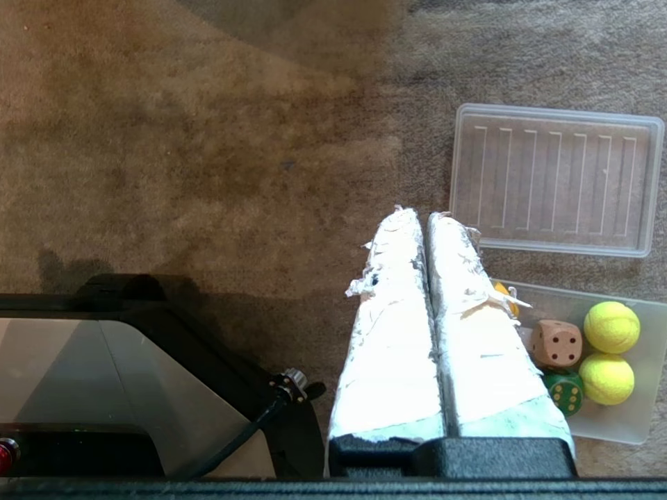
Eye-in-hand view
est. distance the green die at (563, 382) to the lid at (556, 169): 28.0 centimetres.
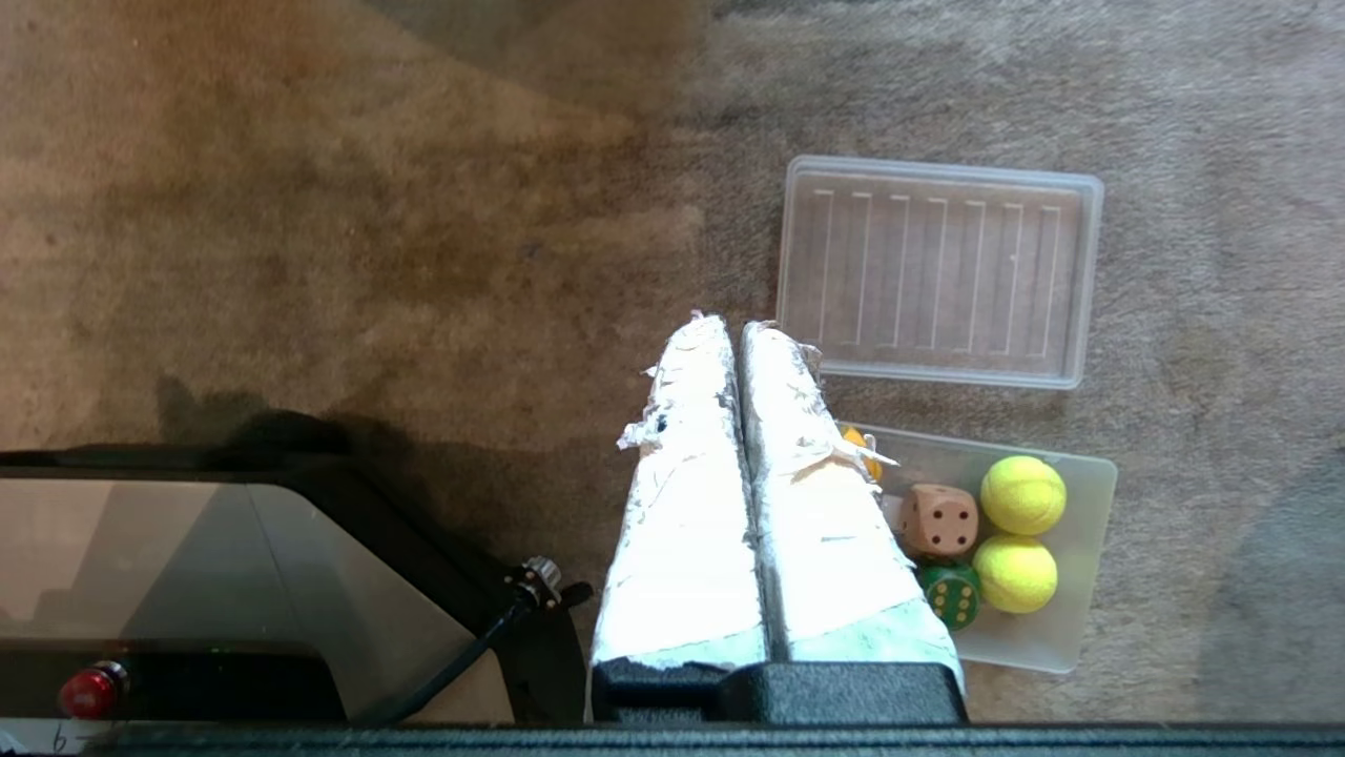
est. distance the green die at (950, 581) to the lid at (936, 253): 28.3 centimetres.
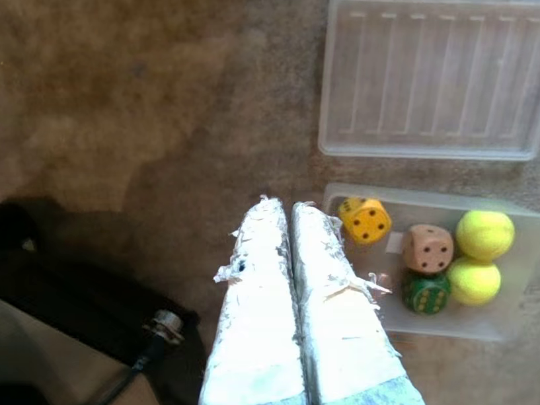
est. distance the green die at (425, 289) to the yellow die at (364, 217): 13.9 centimetres.
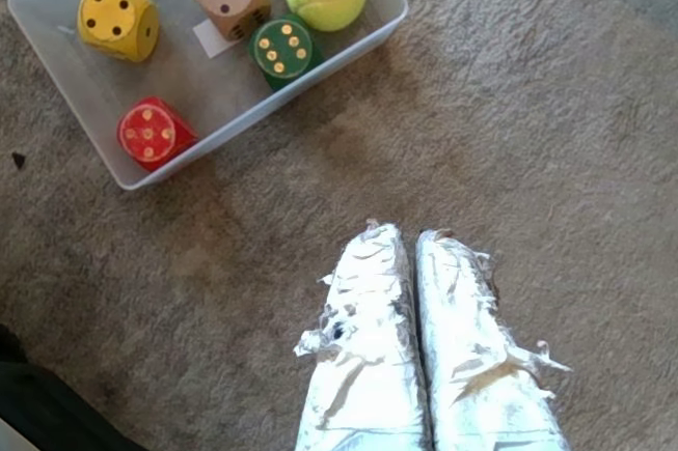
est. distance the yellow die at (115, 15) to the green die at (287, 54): 14.2 centimetres.
